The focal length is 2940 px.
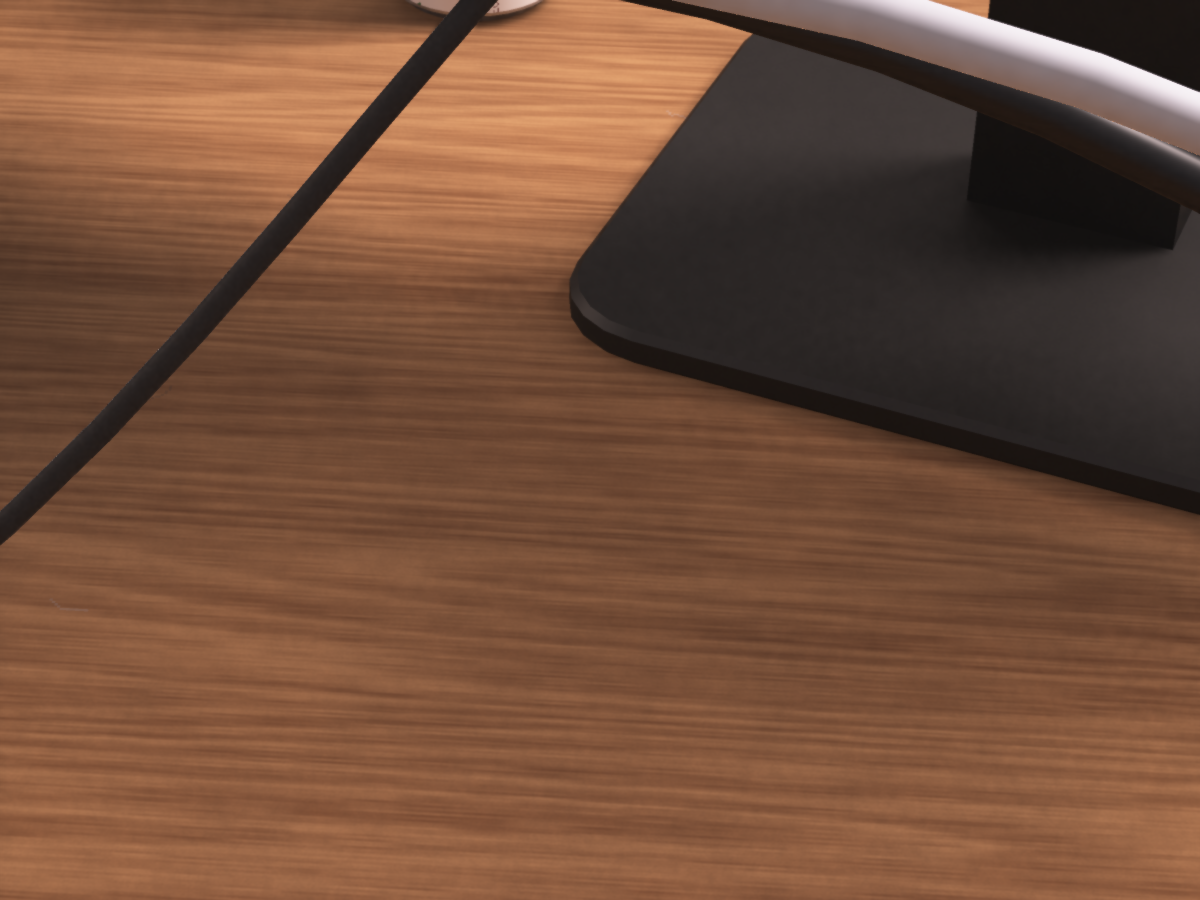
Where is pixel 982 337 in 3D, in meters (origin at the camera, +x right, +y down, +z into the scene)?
(0.094, -0.028, 0.720)

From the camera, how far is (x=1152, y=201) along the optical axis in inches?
29.32

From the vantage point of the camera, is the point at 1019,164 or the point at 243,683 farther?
the point at 1019,164

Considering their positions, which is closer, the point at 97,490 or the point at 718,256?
the point at 97,490

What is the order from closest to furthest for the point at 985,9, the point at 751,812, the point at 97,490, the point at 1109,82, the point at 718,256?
the point at 1109,82, the point at 751,812, the point at 97,490, the point at 718,256, the point at 985,9

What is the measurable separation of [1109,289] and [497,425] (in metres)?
0.159

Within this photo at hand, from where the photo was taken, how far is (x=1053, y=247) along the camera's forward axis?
751mm

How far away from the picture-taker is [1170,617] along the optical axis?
25.82 inches

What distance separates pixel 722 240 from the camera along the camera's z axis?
750 millimetres

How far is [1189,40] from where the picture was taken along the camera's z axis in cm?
71.4

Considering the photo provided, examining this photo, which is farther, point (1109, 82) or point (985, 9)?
point (985, 9)

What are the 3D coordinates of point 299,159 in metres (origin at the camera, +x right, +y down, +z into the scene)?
(-0.081, -0.078, 0.794)

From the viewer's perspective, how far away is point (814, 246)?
2.458 ft

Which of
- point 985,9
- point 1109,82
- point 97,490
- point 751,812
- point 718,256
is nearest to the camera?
point 1109,82

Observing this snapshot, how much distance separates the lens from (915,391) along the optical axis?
2.304 feet

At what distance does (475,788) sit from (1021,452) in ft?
0.540

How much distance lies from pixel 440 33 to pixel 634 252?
32.5 cm

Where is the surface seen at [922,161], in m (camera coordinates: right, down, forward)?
(0.086, -0.077, 0.781)

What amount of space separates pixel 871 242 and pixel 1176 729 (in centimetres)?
17.5

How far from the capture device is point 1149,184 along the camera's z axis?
42.3 centimetres

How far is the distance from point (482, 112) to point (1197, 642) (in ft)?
0.885

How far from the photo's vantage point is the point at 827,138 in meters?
0.789

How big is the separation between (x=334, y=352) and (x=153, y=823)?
163mm
